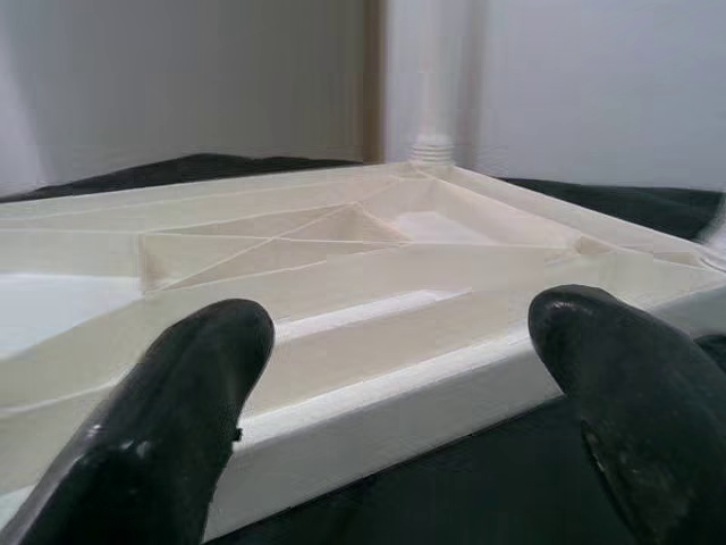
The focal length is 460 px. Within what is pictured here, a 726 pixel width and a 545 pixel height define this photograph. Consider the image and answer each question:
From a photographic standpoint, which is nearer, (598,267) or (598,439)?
(598,439)

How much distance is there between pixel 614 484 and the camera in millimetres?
72

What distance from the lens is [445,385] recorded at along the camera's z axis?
15.4 cm

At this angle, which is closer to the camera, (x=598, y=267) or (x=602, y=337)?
(x=602, y=337)

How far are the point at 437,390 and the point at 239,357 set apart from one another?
3.40 inches

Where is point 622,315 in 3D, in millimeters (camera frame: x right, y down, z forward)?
(45, 8, 79)

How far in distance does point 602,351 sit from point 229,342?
0.064 meters

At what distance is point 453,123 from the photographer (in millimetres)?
556

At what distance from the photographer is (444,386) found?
0.504ft

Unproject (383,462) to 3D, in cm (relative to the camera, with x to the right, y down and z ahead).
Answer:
(0.7, 6.7, 15.6)

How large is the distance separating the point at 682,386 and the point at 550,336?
2.9 centimetres

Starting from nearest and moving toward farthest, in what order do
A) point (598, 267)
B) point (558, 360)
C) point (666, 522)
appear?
1. point (666, 522)
2. point (558, 360)
3. point (598, 267)

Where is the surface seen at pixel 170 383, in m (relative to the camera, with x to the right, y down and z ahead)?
(-0.028, 0.017, 0.066)

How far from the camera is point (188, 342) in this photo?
74 millimetres

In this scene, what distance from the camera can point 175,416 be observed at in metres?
0.063

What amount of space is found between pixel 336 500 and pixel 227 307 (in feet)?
0.294

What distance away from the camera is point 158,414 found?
61 mm

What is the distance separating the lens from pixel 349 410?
140 mm

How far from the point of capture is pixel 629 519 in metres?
0.069

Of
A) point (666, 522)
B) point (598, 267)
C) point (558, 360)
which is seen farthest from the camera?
point (598, 267)

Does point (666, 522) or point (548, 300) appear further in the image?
point (548, 300)
